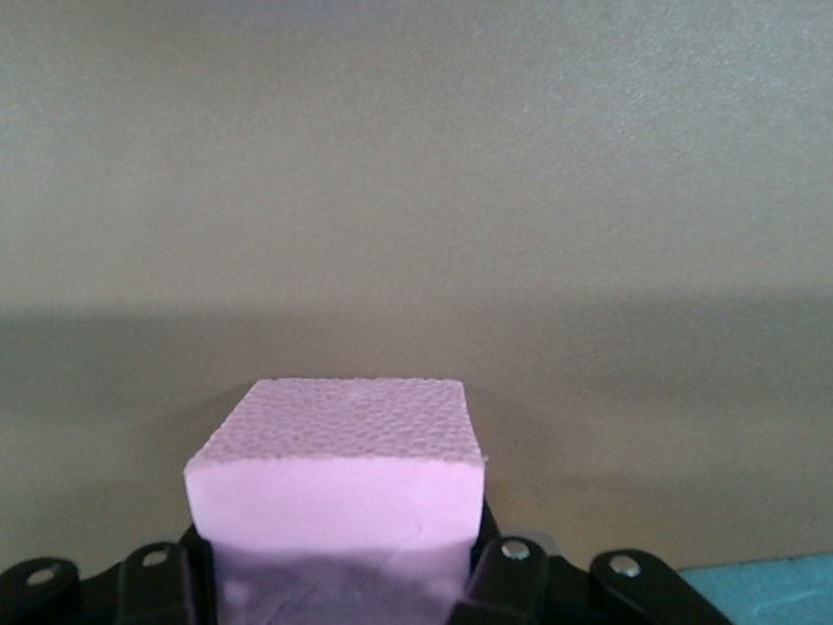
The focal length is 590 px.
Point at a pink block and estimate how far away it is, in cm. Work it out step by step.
Position in the image: (335, 488)
Edge pixels: (192, 509), (481, 509)
Span in pixels = 481 - 192 = 289 px
True span ≈ 5.7 cm
Distance = focal length * true span / span in pixels = 590 * 5.7 / 289 = 11.6 cm
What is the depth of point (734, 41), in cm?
15.8
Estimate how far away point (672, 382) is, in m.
0.170
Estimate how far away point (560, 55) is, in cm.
16.1
